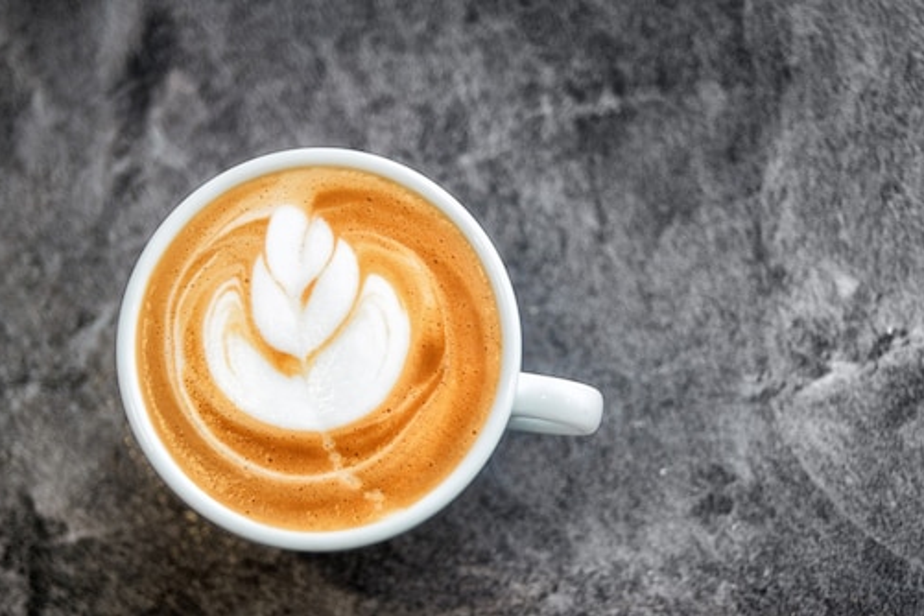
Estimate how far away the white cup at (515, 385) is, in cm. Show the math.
Endpoints: (140, 450), (501, 257)
True span ≈ 9.6 cm
Span in pixels = √((501 - 140)² + (450 - 257)²) = 409 px
Focal length ≈ 1520 px
Distance = focal length · true span / span in pixels = 1520 · 9.6 / 409 = 35.7 cm
